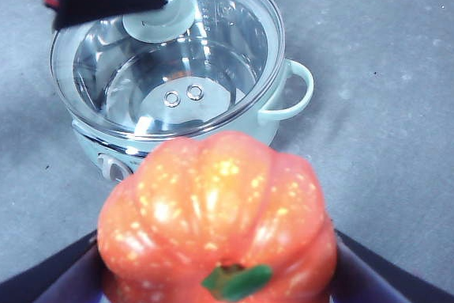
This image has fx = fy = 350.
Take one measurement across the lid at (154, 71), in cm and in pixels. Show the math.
Physical size ~ 23.2 cm
Edge pixels: (70, 110), (279, 14)
Size in pixels = sqrt((279 - 70)**2 + (110 - 14)**2) = 230 px
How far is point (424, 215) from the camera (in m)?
0.401
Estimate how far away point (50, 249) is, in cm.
41.1
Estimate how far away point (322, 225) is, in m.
0.102
